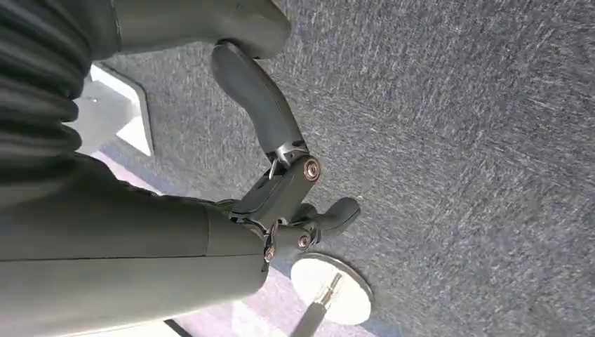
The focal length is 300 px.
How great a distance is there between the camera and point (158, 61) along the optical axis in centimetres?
96.3

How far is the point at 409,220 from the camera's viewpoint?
0.76m

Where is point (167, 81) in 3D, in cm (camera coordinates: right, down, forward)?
(-42.8, -29.1, 99.1)

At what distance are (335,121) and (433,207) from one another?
1.004 feet

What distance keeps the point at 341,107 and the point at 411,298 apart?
0.61m

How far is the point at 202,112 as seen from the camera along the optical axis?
0.98 metres

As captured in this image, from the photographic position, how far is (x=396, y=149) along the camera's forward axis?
26.80 inches

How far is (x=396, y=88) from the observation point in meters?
0.61

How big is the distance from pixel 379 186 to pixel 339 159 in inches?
4.71

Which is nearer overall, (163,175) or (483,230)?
(483,230)

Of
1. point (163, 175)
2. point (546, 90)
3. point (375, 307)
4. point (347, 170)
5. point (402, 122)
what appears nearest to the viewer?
point (546, 90)

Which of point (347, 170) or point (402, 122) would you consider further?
point (347, 170)

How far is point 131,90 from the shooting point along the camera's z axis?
1085 mm

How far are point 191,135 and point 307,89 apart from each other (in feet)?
1.77

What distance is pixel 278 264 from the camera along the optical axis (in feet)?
3.91

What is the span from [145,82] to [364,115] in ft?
2.61

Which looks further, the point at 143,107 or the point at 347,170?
the point at 143,107

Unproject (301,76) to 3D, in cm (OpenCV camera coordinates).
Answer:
(0.8, -22.1, 71.2)

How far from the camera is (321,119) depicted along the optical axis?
2.447 feet

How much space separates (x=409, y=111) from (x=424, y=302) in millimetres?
590

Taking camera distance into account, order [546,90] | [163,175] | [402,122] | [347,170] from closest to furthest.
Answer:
[546,90]
[402,122]
[347,170]
[163,175]

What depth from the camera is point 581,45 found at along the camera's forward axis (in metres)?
0.44

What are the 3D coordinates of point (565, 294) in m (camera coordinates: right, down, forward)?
(0.578, 0.268, 0.649)
